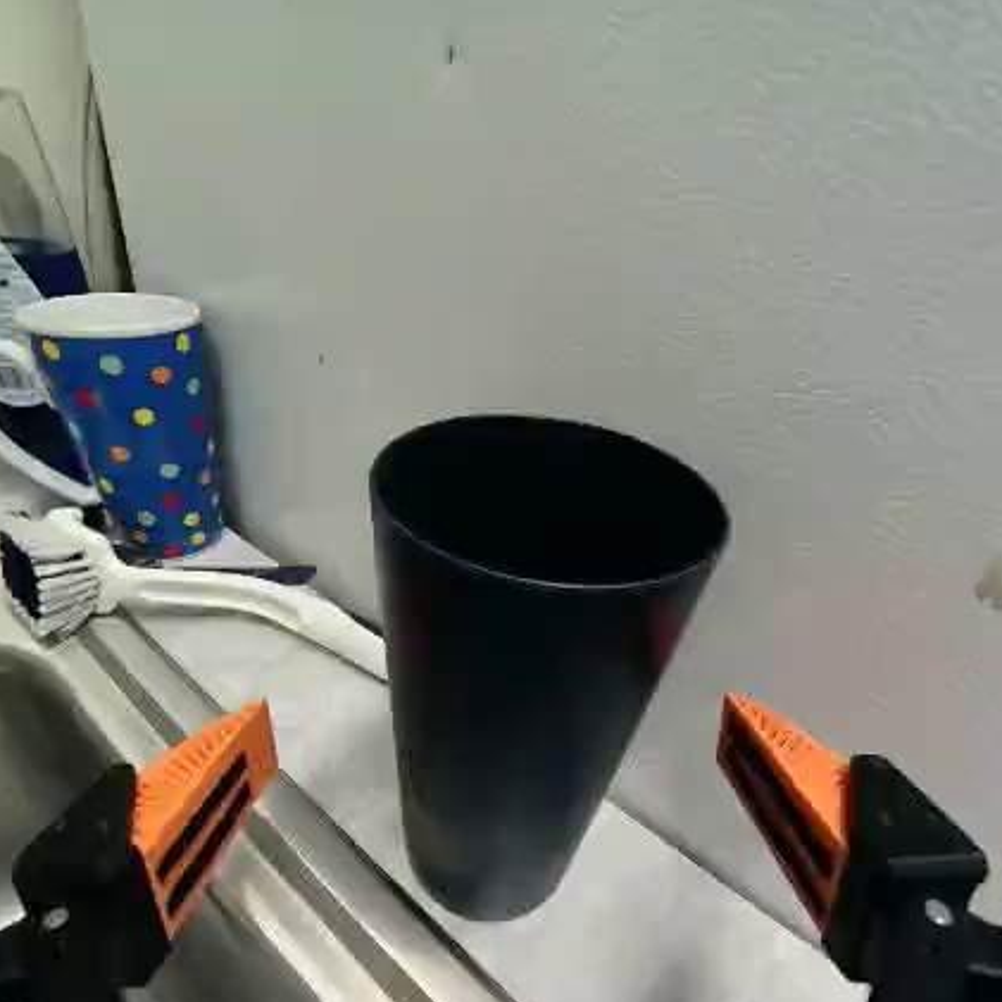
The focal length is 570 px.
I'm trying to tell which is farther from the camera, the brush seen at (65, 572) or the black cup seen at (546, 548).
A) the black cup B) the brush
B) the brush

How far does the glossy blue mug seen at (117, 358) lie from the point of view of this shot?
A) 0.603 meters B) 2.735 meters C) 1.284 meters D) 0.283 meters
D) 0.283 meters

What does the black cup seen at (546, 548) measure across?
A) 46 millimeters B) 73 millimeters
B) 73 millimeters

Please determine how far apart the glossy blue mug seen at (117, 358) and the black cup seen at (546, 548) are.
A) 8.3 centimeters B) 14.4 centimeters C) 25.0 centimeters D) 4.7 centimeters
C) 25.0 centimeters

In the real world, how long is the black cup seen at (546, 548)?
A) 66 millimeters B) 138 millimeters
B) 138 millimeters

